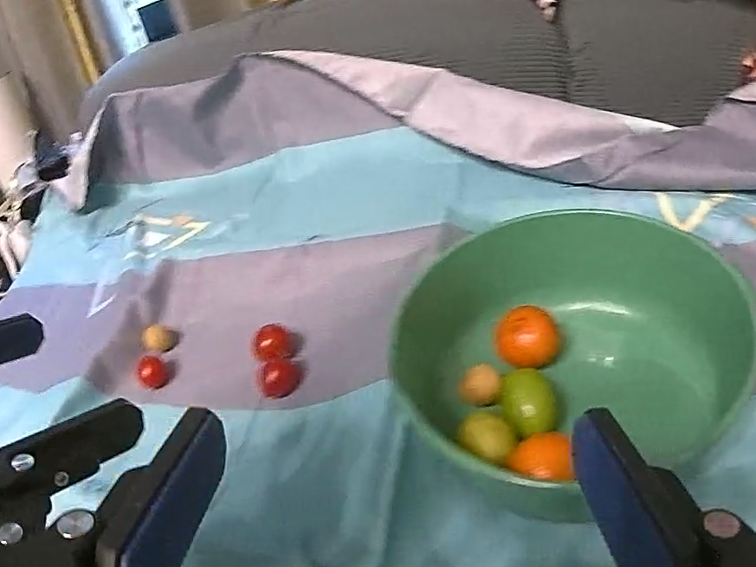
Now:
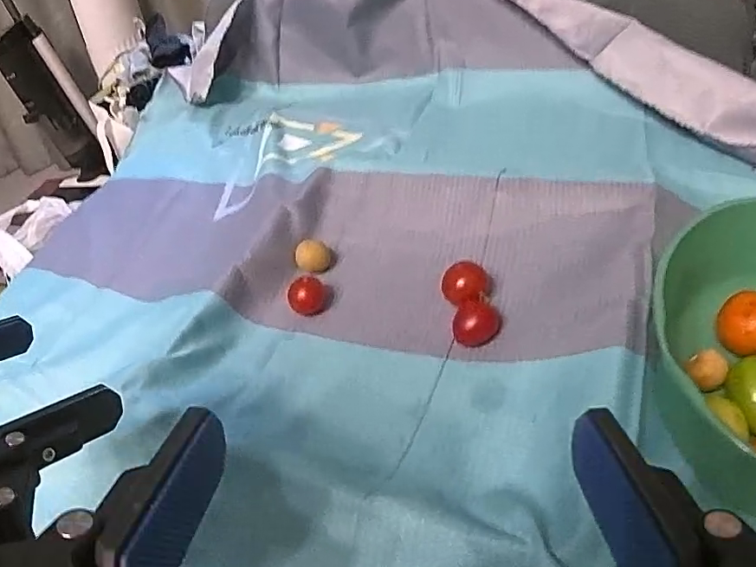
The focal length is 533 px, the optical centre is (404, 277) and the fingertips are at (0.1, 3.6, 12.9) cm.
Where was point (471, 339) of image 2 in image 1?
[276, 390]
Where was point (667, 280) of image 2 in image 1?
[411, 313]
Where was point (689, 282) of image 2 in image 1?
[464, 309]
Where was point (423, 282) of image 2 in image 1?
[244, 347]
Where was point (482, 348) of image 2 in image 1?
[287, 397]
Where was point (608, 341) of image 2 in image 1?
[381, 375]
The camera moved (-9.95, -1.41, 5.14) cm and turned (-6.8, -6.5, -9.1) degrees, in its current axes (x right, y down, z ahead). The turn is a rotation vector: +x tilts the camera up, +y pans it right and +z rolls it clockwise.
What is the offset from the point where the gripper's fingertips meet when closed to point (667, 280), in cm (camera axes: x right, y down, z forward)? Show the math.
In image 1: (411, 313)
Lens distortion: too large to triangulate
Estimated depth ≈ 25.5 cm
Right of the camera ≈ 13.7 cm
Down from the camera ≈ 0.2 cm
From the fingertips = (right, down, depth) - fingertips = (13.7, 0.2, 25.5) - (0.1, 3.6, 12.9) = (13.6, -3.4, 12.6) cm
Between the fingers? no
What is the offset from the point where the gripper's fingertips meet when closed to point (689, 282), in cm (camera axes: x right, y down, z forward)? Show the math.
In image 1: (464, 309)
Lens distortion: too large to triangulate
Estimated depth ≈ 28.9 cm
Right of the camera ≈ 17.2 cm
Down from the camera ≈ 0.3 cm
From the fingertips = (right, down, depth) - fingertips = (17.2, 0.3, 28.9) - (0.1, 3.6, 12.9) = (17.1, -3.3, 16.0) cm
Between the fingers? no
